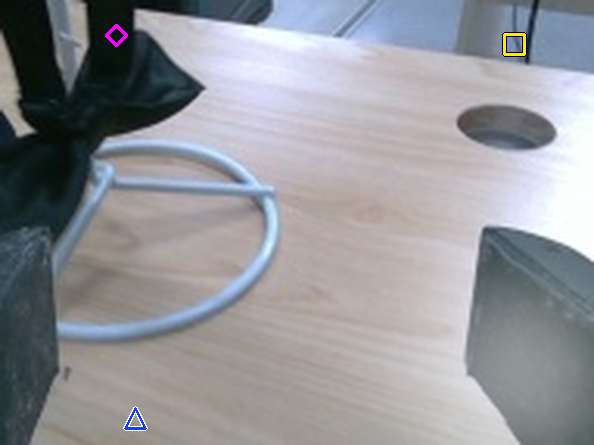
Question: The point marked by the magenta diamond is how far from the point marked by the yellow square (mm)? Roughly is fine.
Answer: 1420 millimetres

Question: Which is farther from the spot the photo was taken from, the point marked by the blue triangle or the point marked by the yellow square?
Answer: the point marked by the yellow square

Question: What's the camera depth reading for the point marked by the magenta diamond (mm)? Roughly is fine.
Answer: 194 millimetres

